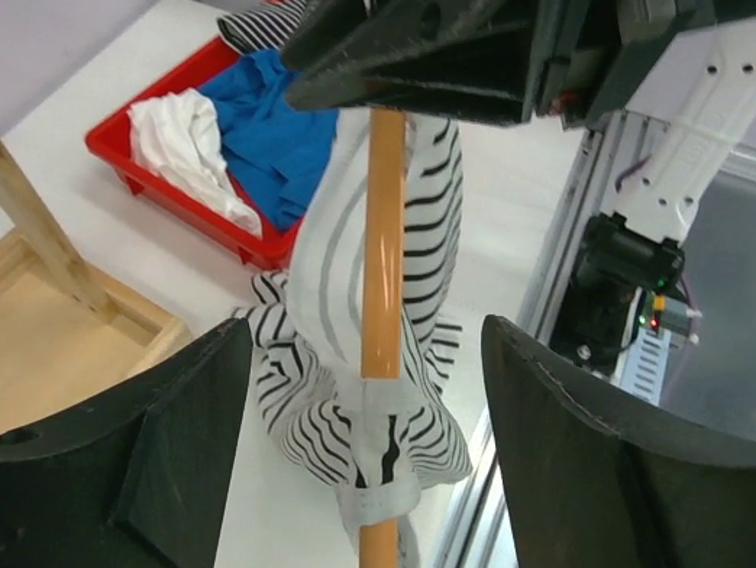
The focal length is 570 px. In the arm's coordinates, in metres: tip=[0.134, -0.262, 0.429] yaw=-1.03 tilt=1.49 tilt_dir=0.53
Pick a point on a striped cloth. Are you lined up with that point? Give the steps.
Striped cloth: at (384, 449)
Going straight down, the gripper lands at: (364, 371)
Error right in the image ≈ 0.006 m
Error up in the image ≈ -0.021 m
Image right, in the arm's axes = (cos(yaw), sin(yaw)) = (cos(-1.03), sin(-1.03)) = (0.515, -0.857)
Image up, in the arm's axes = (-sin(yaw), cos(yaw)) = (0.857, 0.515)
Move = error right * image right + error up * image up = 0.006 * (0.515, -0.857) + (-0.021) * (0.857, 0.515) = (-0.015, -0.016) m
Goal = tip + move = (0.134, -0.262) + (-0.015, -0.016) = (0.119, -0.278) m
Length of the move = sqrt((-0.015)^2 + (-0.016)^2) = 0.022 m
Lined up (within 0.02 m)? 0.022 >= 0.02, so no
